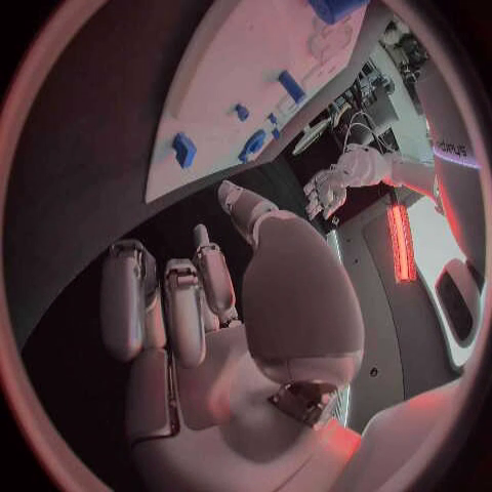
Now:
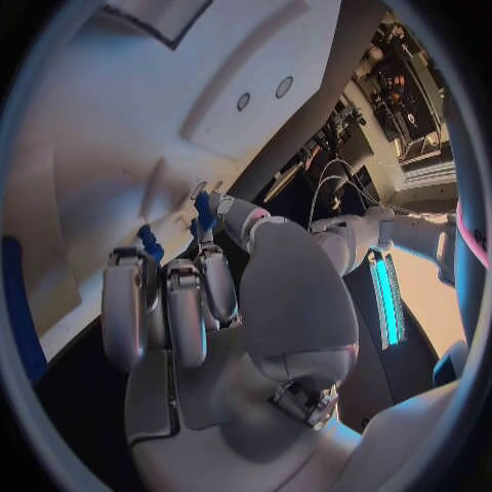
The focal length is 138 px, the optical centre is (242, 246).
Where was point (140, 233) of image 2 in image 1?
[270, 115]
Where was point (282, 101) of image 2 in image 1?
[329, 74]
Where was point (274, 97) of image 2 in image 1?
[327, 73]
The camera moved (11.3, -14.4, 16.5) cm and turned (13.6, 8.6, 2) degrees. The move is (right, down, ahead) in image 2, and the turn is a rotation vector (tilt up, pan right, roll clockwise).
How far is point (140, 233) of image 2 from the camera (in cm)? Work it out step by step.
Same point in image 1: (270, 115)
Lens distortion: too large to triangulate
Estimated depth ≈ 11.5 cm
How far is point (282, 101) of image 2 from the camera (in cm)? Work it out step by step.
Same point in image 1: (329, 74)
Lens distortion: too large to triangulate
Estimated depth ≈ 11.3 cm
